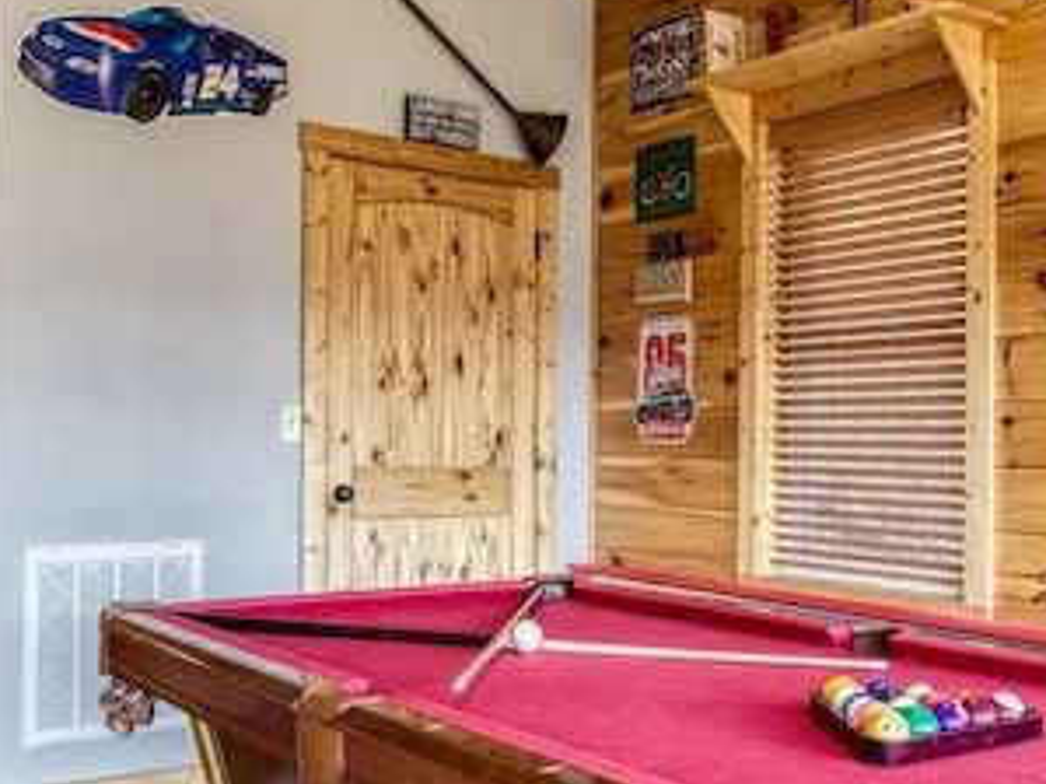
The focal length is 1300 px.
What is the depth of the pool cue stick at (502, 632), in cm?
211.2
